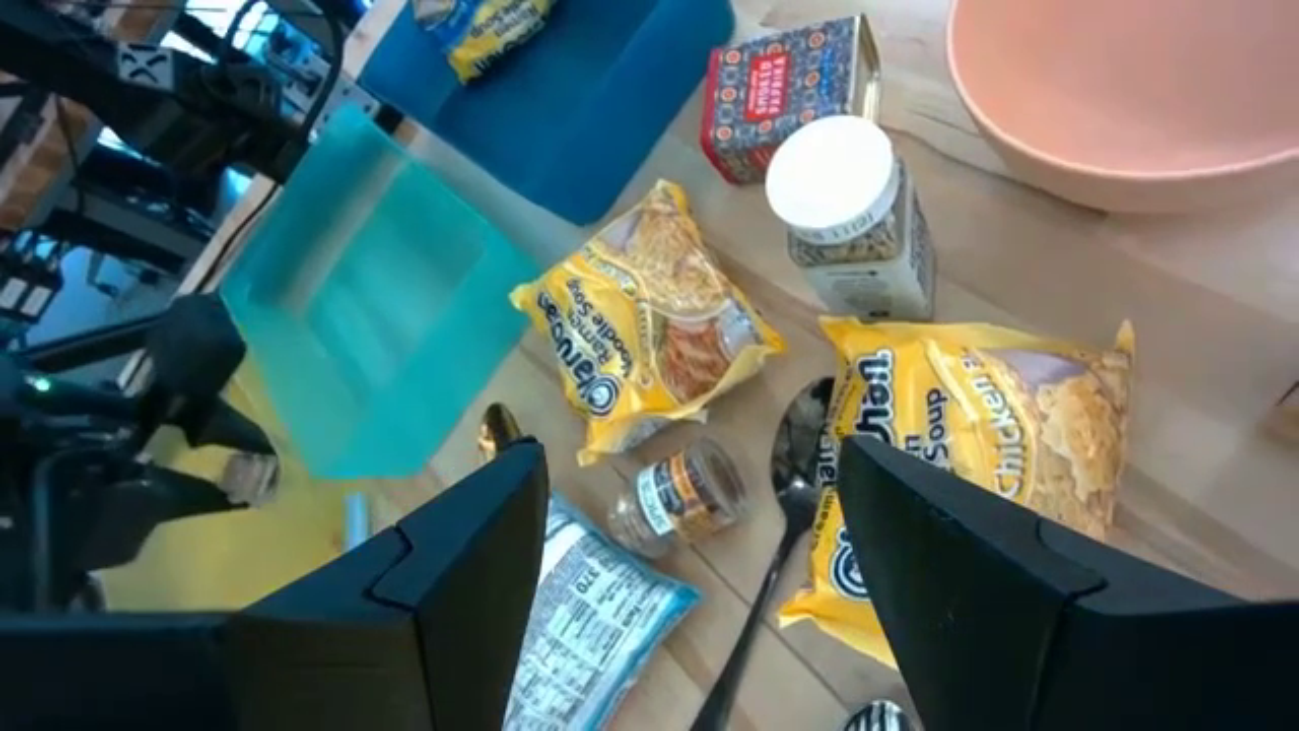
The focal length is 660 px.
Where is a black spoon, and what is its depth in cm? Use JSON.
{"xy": [800, 427], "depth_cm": 29.2}
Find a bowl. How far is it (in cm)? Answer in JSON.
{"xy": [1129, 100], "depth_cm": 27.9}
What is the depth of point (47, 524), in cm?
29.1
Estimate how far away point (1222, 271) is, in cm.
25.2
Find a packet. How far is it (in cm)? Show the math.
Pixel: (660, 336)
Endpoints: (563, 379), (721, 273)
Size in pixels = √((721 − 563)² + (379 − 273)²) = 190 px
Real size ≈ 10.0 cm
Depth = focal length × real size ÷ size in pixels = 660 × 10.0 ÷ 190 = 34.7 cm
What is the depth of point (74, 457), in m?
0.304
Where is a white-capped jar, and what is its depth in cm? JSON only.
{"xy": [841, 191], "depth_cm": 22.4}
